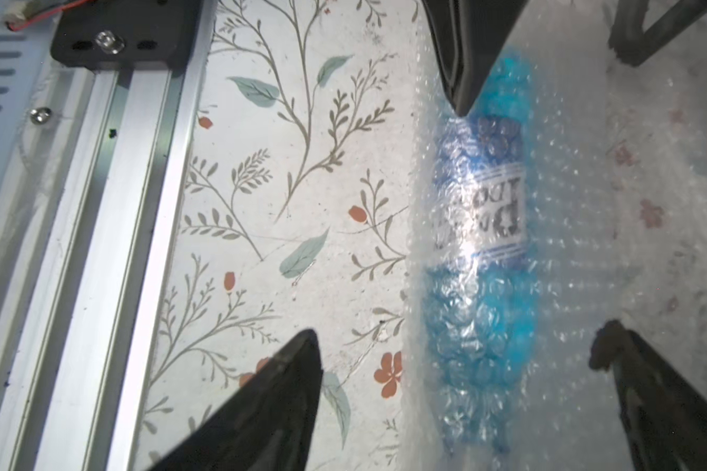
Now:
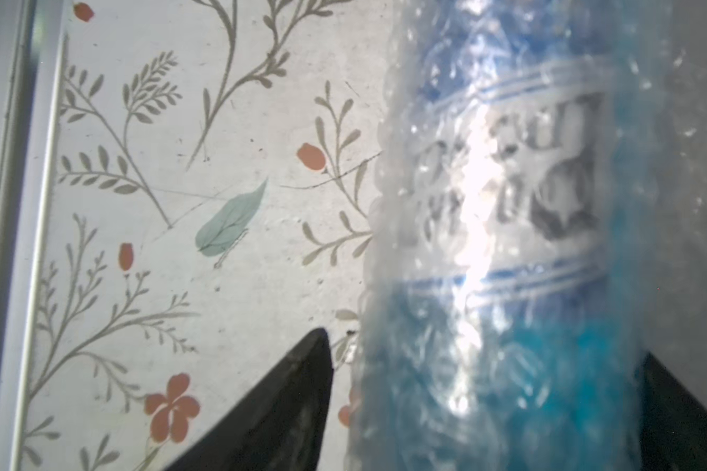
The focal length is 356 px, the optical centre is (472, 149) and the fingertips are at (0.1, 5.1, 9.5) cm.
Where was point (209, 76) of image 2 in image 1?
[292, 164]
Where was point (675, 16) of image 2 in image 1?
[556, 144]
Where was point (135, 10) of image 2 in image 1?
[242, 122]
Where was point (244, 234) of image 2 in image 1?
[313, 263]
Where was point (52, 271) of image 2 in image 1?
[173, 293]
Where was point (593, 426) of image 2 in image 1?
[531, 311]
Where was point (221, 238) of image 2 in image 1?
[297, 266]
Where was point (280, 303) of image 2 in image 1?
[336, 306]
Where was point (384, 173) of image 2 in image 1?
[414, 219]
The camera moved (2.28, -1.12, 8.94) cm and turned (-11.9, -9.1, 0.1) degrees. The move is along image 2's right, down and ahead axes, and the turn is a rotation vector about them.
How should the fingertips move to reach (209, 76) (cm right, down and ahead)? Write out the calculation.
Match in image 1: (292, 164)
Lens distortion: small
Corrected for the turn = (292, 164) rotated by (11.9, 9.1, -0.1) degrees = (357, 91)
Parallax in x = 357 - 209 = 148 px
Pixels from centre = 357 - 472 = -115 px
Depth = (focal length · move right - pixels from centre · move ahead) / parallax = (356 · 2.28 - (-115) · 8.94) / 148 = (811.68 - (-1028.1)) / 148 = 1839.78 / 148 = 12.4 cm
Right of the camera = (x - centre x) · depth / focal length = (209 - 472) · 12.4 / 356 = -9.2 cm
Down from the camera = (y - centre y) · depth / focal length = (76 - 149) · 12.4 / 356 = -2.5 cm
From the fingertips = (right, down, depth) - fingertips = (-9.2, -2.5, 12.4) - (0.1, 5.1, 9.5) = (-9.3, -7.6, 2.9) cm
Between the fingers? no
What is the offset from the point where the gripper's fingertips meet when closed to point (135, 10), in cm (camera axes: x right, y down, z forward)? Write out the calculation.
Match in image 1: (242, 122)
Lens distortion: small
Corrected for the turn = (242, 122) rotated by (11.9, 9.1, -0.1) degrees = (309, 51)
Parallax in x = 309 - 135 = 174 px
Pixels from centre = 309 - 472 = -163 px
Depth = (focal length · move right - pixels from centre · move ahead) / parallax = (356 · 2.28 - (-163) · 8.94) / 174 = (811.68 - (-1457.22)) / 174 = 2268.9 / 174 = 13.0 cm
Right of the camera ≈ -12.4 cm
Down from the camera ≈ -4.8 cm
From the fingertips = (right, down, depth) - fingertips = (-12.4, -4.8, 13.0) - (0.1, 5.1, 9.5) = (-12.5, -9.9, 3.5) cm
Between the fingers? no
